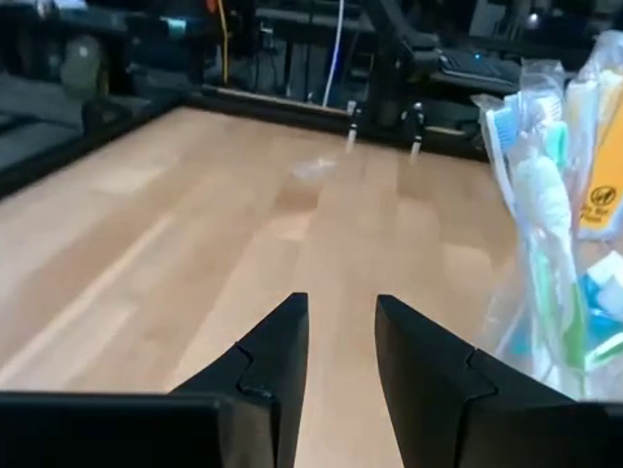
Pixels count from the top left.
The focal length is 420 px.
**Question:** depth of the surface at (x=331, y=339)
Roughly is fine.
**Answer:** around 0.31 meters

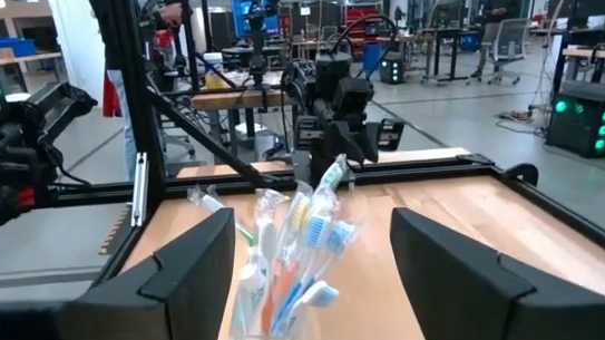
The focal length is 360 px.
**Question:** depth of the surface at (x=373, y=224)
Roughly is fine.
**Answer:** around 0.63 meters

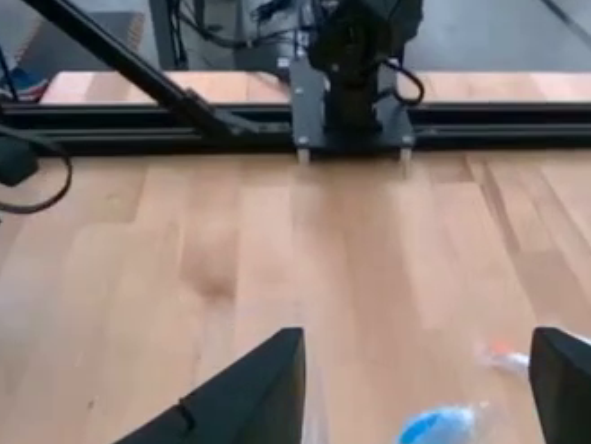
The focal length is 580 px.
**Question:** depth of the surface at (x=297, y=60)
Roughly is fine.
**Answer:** around 0.73 meters

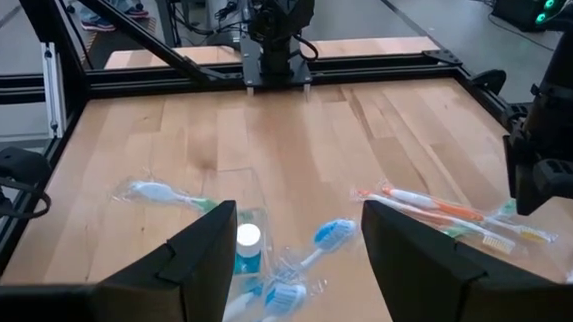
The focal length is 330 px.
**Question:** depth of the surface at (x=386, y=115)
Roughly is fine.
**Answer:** around 0.56 meters

